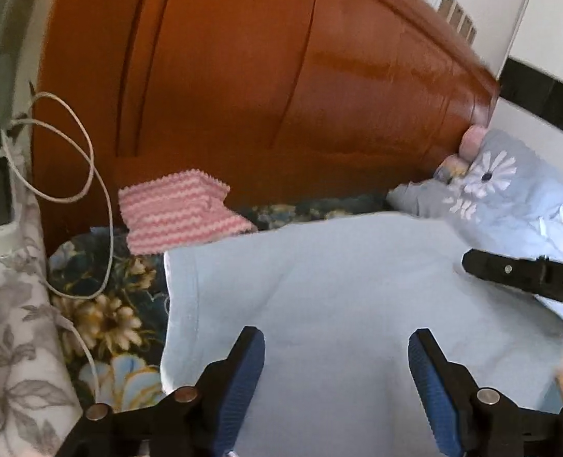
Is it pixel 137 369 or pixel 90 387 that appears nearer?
pixel 90 387

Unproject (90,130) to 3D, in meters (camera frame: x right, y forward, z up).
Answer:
(-0.267, 0.365, 0.134)

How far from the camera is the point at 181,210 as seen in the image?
47.7 cm

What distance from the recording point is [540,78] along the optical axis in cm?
122.6

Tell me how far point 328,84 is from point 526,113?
5.089 feet

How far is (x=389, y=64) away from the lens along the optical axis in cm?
66.1

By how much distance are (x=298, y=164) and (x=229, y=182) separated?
16.2 centimetres

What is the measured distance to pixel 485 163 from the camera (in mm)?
955

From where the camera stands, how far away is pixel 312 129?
0.628 metres

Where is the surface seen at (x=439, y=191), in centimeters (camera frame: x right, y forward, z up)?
(42.5, 78.5, 10.5)

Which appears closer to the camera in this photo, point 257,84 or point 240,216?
point 257,84

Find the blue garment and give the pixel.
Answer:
(354, 289)

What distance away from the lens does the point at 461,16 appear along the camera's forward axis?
0.943 m

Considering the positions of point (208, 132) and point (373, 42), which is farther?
point (373, 42)

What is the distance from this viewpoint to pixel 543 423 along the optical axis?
50 mm

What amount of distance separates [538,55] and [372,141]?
153.2 centimetres

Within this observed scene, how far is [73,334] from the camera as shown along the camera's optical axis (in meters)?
0.270

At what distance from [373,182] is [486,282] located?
718 millimetres
